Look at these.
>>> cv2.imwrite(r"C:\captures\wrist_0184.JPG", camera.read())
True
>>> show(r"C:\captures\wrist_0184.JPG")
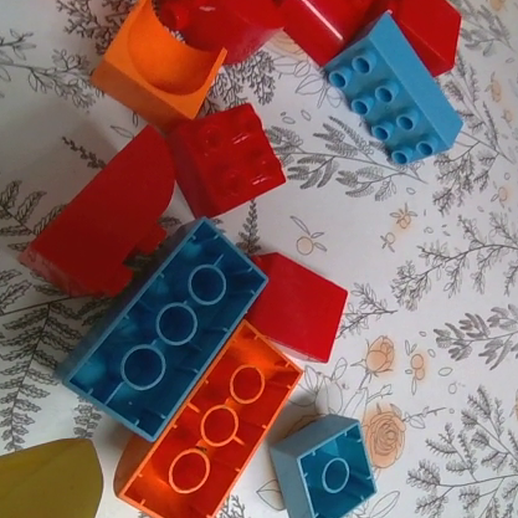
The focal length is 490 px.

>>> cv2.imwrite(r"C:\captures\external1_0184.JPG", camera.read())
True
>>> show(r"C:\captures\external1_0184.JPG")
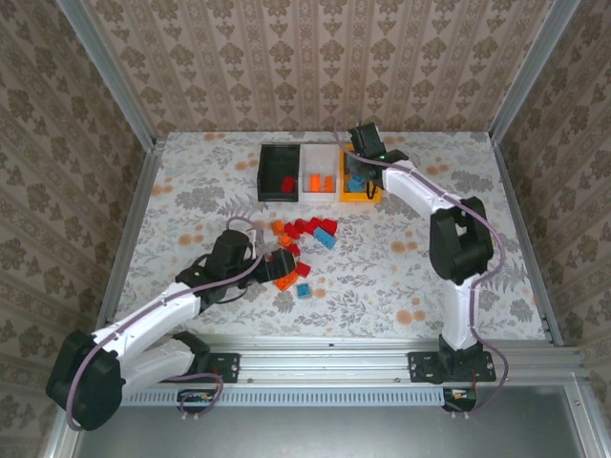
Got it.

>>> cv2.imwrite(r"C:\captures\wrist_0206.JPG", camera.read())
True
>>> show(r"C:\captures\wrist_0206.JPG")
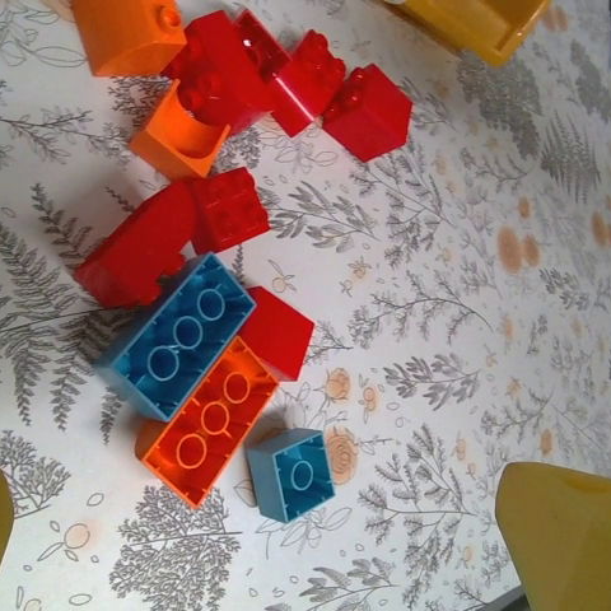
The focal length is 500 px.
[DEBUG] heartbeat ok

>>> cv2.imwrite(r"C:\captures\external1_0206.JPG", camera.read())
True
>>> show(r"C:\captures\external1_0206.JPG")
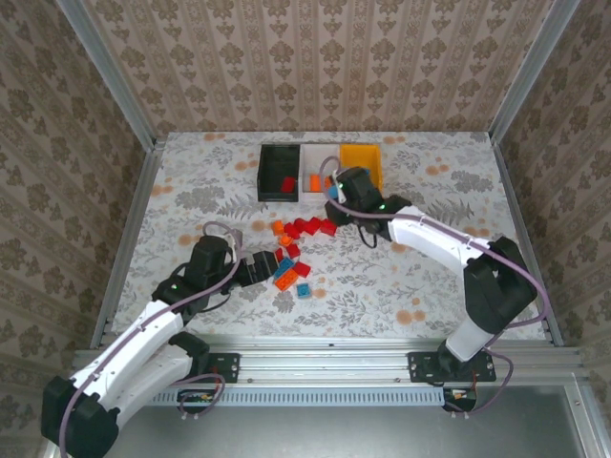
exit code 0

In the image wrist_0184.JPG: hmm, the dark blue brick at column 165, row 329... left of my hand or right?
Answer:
Left.
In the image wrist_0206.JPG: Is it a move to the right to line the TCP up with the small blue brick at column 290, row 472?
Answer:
Yes.
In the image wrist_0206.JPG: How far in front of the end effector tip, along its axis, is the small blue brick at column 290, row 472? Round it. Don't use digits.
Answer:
Four inches.
